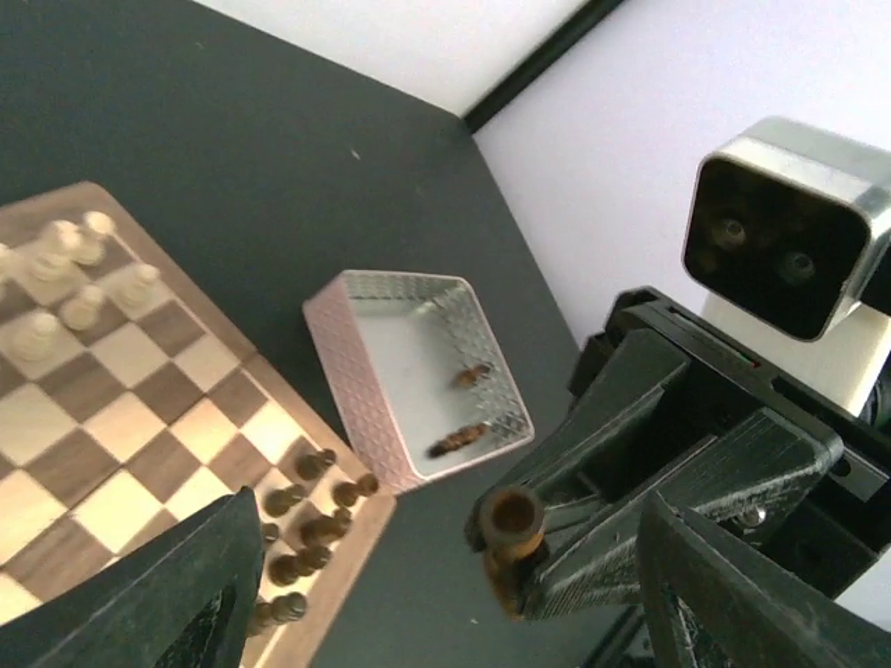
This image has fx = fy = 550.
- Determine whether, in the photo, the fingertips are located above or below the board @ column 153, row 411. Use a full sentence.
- In the photo, the fingertips are below the board @ column 153, row 411.
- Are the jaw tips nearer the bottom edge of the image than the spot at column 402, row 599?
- No.
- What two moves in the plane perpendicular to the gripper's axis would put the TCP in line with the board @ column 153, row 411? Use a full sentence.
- To center the board @ column 153, row 411 on the tool axis, the gripper moves 16.2 centimeters left and 9.1 centimeters down.
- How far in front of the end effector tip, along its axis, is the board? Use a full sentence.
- Ignoring sideways offset, the board is ahead of the fingertips along the gripper's pointing direction by 17.3 centimeters.
